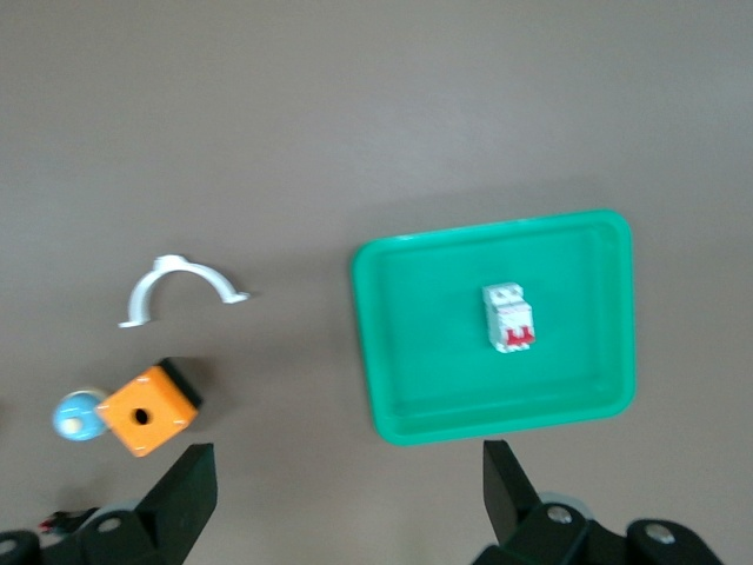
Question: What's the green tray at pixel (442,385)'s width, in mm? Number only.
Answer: 332

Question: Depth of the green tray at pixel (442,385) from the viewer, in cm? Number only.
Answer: 59

